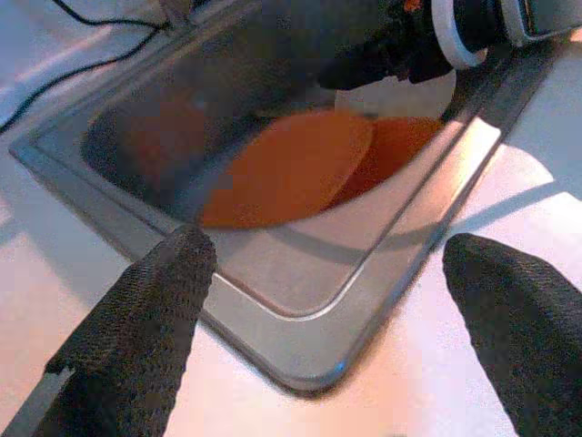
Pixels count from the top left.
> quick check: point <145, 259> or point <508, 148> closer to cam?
point <145, 259>
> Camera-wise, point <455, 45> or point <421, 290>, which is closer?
point <421, 290>
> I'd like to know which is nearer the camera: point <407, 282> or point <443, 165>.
point <407, 282>
